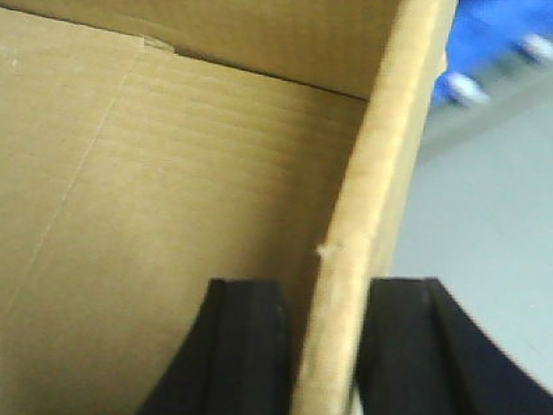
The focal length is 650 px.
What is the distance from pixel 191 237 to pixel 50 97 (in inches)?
4.35

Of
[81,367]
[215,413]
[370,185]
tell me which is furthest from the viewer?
[81,367]

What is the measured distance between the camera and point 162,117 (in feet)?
1.07

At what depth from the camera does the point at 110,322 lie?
0.30 m

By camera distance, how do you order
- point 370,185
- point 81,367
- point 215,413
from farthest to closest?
point 81,367 → point 370,185 → point 215,413

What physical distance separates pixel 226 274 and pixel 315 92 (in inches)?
4.00

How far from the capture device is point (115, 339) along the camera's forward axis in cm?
29.4

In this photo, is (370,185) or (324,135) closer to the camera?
(370,185)

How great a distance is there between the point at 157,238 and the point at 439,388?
23.0cm

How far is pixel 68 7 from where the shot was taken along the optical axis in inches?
13.32

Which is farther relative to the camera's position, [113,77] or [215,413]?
[113,77]

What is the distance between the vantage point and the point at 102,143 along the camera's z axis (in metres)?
0.33

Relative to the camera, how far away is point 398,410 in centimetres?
8.4

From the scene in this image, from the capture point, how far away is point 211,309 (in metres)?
0.11

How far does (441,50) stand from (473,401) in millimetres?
81

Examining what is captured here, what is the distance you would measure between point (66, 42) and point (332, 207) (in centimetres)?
17.3

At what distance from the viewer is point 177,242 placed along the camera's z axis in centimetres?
30.3

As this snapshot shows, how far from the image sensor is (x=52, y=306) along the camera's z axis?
0.30m

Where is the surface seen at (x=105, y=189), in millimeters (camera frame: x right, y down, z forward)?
(-82, -9, 317)

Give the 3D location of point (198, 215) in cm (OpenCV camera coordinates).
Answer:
(-3.6, 0.3, 30.7)

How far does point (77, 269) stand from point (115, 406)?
0.06 metres

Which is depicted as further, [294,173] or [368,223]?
[294,173]

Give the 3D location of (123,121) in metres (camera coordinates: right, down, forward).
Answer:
(-0.077, -0.044, 0.329)
